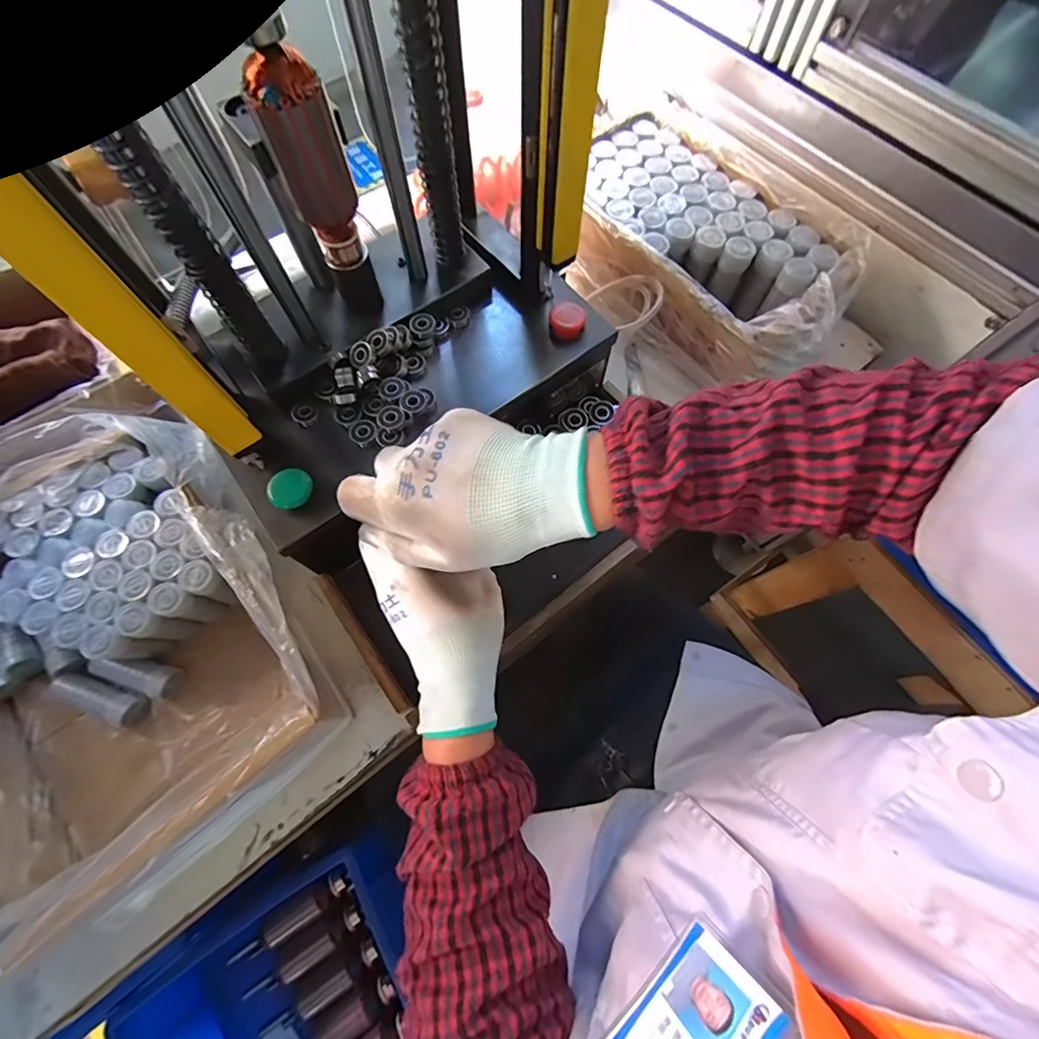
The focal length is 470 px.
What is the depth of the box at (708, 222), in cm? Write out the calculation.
Edges: (567, 268), (865, 266)
Actual size ≈ 38.4 cm
Size in pixels = √((865 - 567)² + (268 - 266)²) = 298 px
Distance from the camera = focal length × actual size / size in pixels = 470 × 38.4 / 298 = 60.6 cm
